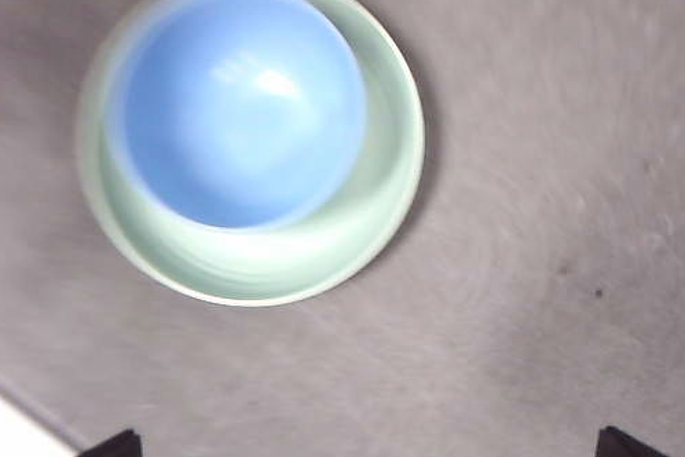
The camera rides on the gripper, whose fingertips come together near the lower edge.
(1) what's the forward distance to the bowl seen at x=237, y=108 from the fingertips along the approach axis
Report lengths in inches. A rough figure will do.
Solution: 12 inches.
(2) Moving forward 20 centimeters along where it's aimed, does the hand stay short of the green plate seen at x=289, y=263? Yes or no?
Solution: Yes.
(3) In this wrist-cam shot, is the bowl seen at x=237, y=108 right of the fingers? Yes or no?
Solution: No.
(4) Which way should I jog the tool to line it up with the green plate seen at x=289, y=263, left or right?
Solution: Left.
